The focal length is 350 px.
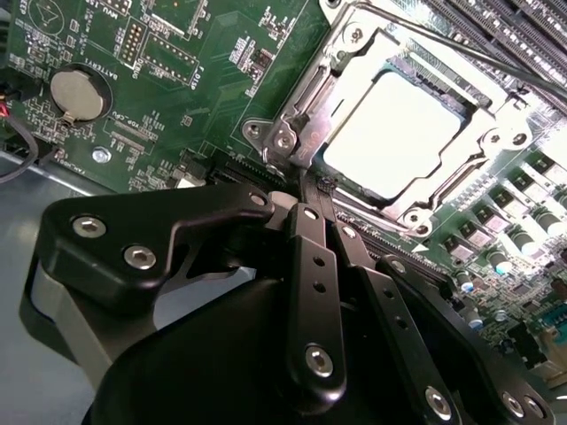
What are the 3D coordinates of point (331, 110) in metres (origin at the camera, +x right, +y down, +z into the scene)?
(0.019, -0.038, 0.133)

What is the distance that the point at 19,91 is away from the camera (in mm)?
130

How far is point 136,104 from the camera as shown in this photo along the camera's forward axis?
0.142 meters

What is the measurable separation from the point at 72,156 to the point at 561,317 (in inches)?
10.55

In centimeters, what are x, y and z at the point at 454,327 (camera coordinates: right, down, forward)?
(4.7, 3.2, 9.6)

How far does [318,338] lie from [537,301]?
0.190 m

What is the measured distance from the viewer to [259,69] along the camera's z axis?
0.435 ft

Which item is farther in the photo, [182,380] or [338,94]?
[338,94]

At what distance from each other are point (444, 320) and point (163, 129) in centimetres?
12.6

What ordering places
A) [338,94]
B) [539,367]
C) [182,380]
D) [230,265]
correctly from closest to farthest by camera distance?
[182,380] → [230,265] → [338,94] → [539,367]

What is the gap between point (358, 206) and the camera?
0.531ft

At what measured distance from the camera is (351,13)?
11.7 centimetres

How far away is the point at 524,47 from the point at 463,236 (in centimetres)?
8.4

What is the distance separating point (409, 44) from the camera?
122 mm

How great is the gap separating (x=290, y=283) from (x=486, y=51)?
11.1 cm

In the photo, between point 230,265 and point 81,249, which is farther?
point 230,265

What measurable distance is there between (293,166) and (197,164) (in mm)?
40

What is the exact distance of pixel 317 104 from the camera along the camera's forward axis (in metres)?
0.133

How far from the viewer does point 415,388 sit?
2.58 inches

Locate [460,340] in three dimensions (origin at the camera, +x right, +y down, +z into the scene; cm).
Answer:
(4.7, 3.5, 9.2)

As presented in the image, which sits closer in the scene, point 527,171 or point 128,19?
point 128,19

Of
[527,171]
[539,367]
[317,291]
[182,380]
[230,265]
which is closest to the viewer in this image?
[182,380]

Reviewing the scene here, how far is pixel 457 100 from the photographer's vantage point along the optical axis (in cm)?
13.4
